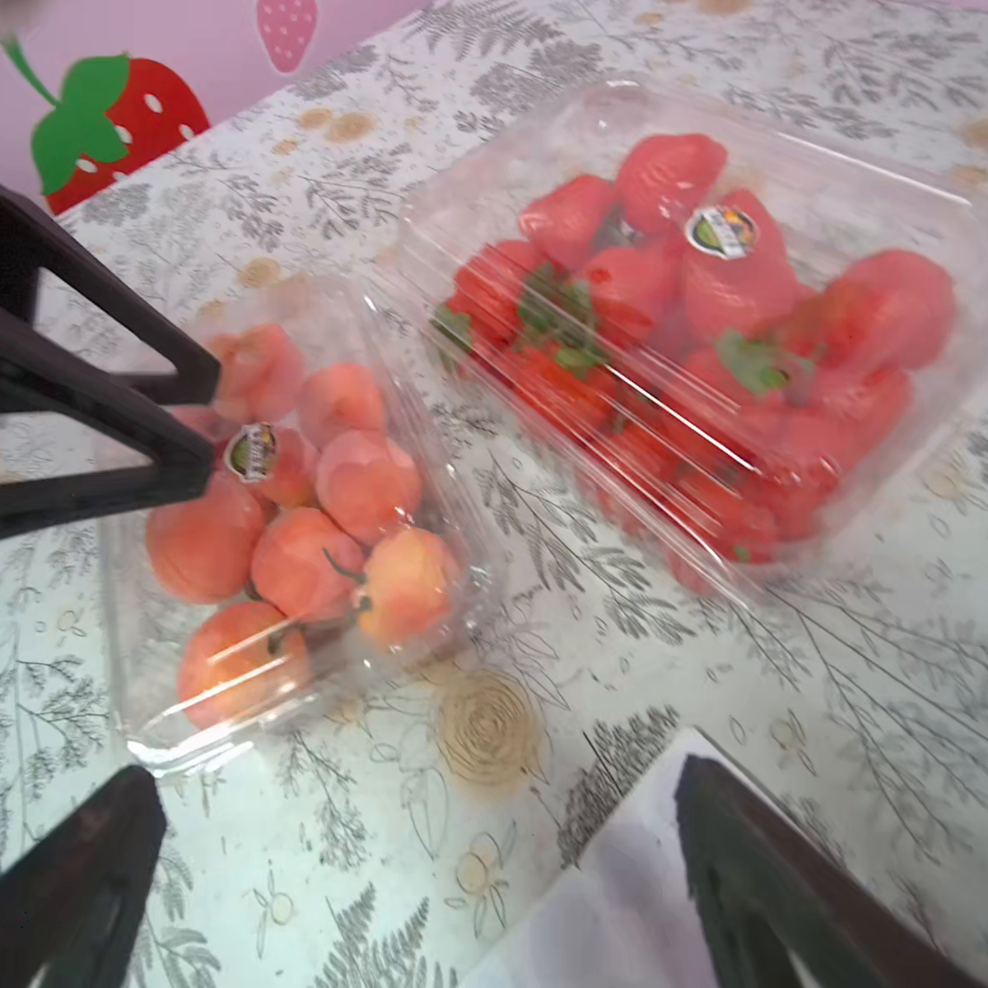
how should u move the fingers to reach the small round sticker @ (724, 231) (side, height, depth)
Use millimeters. 102 mm right, 75 mm up and 140 mm forward in the gripper frame.
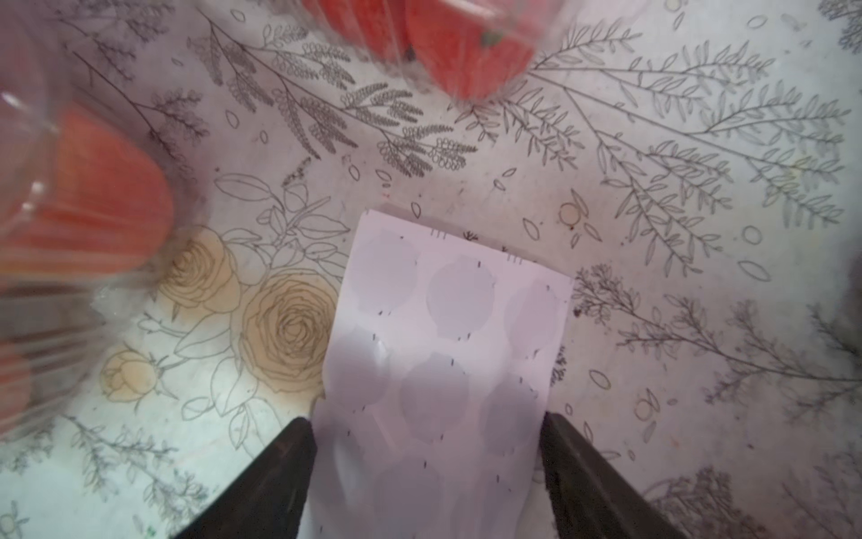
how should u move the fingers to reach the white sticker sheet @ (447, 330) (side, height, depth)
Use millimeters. 6 mm right, 26 mm up and 16 mm forward in the gripper frame.
